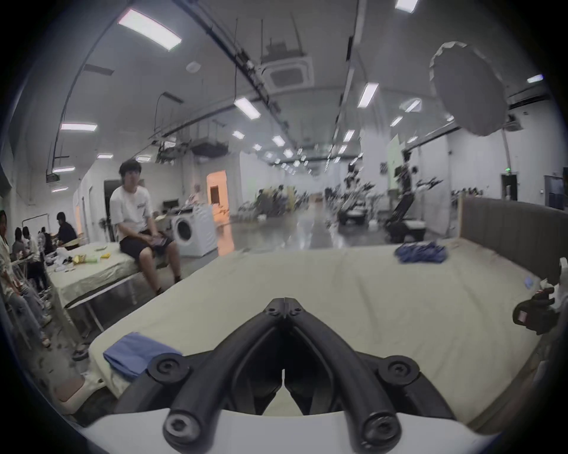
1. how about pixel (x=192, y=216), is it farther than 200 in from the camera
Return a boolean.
false
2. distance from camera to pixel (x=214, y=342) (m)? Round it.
Looks like 0.38 m.
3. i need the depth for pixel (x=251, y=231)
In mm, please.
That's 4680 mm.
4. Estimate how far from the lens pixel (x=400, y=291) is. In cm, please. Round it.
Pixel (x=400, y=291) sits about 52 cm away.
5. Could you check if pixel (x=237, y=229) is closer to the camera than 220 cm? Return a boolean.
false
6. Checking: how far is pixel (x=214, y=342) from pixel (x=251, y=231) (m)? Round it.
roughly 4.37 m
